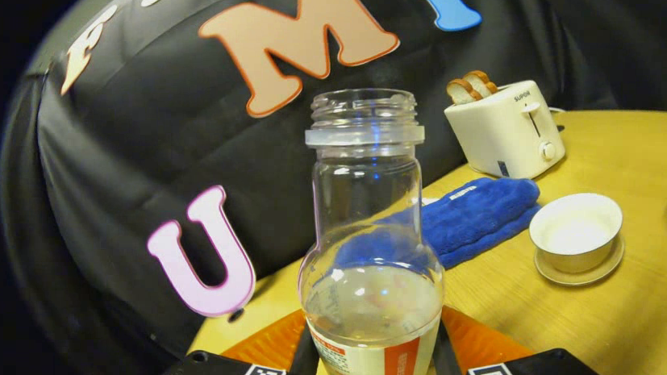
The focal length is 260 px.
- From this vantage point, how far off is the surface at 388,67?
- about 47.5 cm
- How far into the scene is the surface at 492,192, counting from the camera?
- about 30.6 cm
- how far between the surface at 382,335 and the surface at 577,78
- about 88.5 cm
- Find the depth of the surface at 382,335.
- about 7.8 cm
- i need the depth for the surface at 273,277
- about 55.8 cm
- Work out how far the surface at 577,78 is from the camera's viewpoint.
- about 43.3 cm
